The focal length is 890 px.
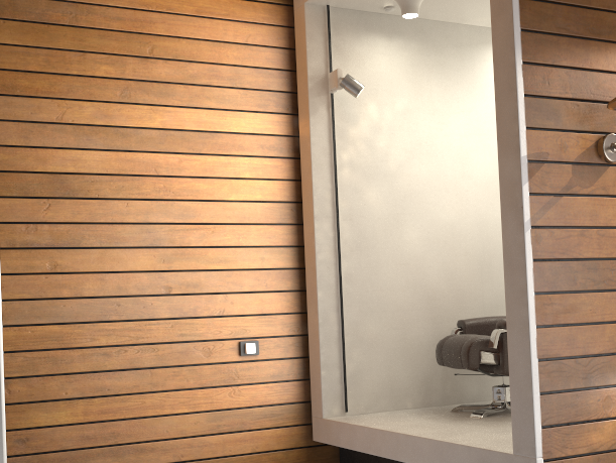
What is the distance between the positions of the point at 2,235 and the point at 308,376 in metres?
1.92

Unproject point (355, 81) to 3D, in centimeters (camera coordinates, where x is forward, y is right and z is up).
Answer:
(522, 27, 87)

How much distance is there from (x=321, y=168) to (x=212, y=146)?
0.65 meters

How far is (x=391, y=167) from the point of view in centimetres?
554

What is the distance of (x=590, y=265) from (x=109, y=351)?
8.44 ft

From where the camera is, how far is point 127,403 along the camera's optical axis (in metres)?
4.85

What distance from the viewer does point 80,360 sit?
15.6 feet

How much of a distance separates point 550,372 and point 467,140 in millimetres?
2530

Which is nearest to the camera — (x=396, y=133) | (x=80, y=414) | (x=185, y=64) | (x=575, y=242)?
(x=575, y=242)

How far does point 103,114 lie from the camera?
4.96m

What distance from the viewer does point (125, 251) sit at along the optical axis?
4933 millimetres

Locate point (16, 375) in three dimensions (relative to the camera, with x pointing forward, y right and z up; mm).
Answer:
(4609, -1507, -747)

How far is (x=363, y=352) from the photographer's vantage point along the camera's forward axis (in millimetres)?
5319

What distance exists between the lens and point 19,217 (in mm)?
4705

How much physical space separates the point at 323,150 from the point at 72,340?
5.93ft

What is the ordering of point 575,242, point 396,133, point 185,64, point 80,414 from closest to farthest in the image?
point 575,242
point 80,414
point 185,64
point 396,133

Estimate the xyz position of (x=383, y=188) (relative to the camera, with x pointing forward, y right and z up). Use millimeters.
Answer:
(5494, 464, 264)

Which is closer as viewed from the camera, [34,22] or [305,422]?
[34,22]

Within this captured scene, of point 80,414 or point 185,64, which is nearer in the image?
point 80,414

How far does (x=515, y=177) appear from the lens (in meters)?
3.63

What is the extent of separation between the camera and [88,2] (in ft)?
16.4

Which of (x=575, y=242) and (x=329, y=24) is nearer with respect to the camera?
(x=575, y=242)

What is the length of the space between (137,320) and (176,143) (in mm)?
1026
